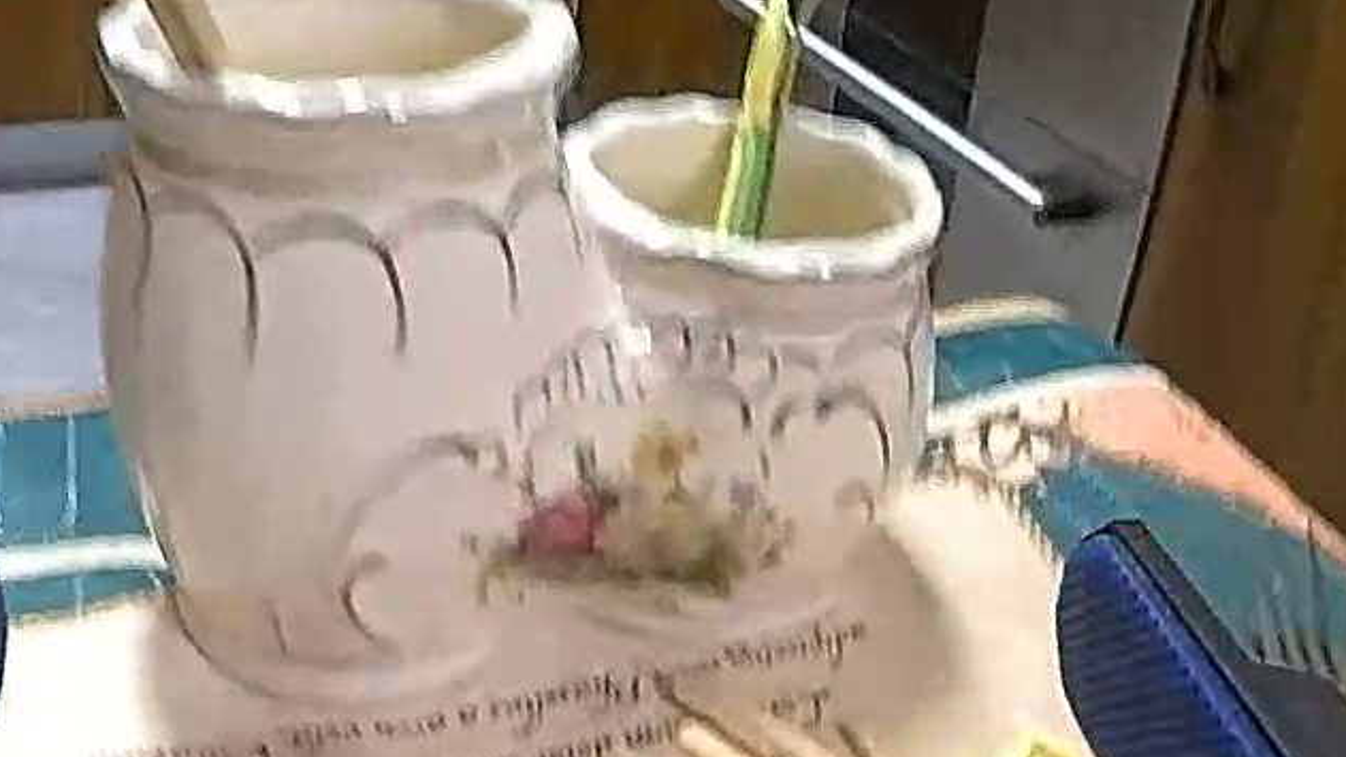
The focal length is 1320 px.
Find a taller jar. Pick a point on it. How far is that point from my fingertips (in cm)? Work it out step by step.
Where the fingertips would meet: pixel (517, 527), depth ~ 13.1 cm
Taller jar: pixel (350, 263), depth ~ 20.6 cm
Ahead = object depth - fingertip depth = 20.6 - 13.1 = 7.5 cm
Right of the fingertips ~ -2.6 cm
Down from the fingertips ~ -2.3 cm
Straight-line distance = sqrt(ahead**2 + right**2 + down**2) = sqrt(7.5**2 + (-2.6)**2 + (-2.3)**2) = 8.3 cm
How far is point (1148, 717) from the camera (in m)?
0.091
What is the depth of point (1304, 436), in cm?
60.5
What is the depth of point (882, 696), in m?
0.259
